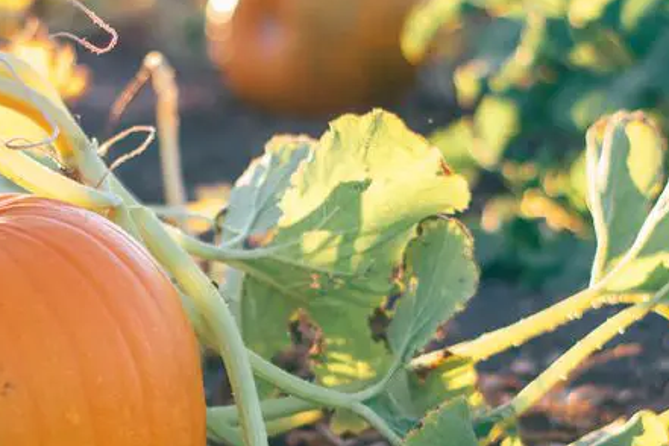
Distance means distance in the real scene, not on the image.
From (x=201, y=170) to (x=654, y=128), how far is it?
8.91 feet

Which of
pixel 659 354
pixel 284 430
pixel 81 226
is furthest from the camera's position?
pixel 659 354

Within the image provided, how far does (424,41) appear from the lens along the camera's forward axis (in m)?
4.95

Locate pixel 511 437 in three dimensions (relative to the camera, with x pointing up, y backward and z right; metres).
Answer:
(-0.31, -2.44, 0.26)

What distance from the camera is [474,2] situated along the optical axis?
479cm

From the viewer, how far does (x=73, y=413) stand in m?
2.06

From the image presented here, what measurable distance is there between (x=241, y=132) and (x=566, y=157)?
1.47 metres

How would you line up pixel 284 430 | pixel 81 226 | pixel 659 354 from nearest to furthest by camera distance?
pixel 81 226
pixel 284 430
pixel 659 354

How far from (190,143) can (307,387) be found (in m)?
3.13

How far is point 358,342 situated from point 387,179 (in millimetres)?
271

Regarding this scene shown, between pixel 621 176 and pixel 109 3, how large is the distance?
4.89m

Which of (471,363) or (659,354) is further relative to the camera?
(659,354)

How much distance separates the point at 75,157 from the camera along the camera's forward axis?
2.43 metres

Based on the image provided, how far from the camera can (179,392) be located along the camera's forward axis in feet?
7.17

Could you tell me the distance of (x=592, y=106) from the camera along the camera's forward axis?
3.93 meters

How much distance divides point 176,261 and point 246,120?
3.57m

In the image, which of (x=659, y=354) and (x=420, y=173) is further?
(x=659, y=354)

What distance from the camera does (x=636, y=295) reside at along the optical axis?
246 centimetres

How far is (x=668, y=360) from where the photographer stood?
336cm

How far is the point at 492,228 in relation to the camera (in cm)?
414

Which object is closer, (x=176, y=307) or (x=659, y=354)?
(x=176, y=307)

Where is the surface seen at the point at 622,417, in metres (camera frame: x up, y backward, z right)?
(-0.35, -3.02, 0.51)

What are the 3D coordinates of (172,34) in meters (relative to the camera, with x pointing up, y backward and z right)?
(0.77, -6.86, -0.66)
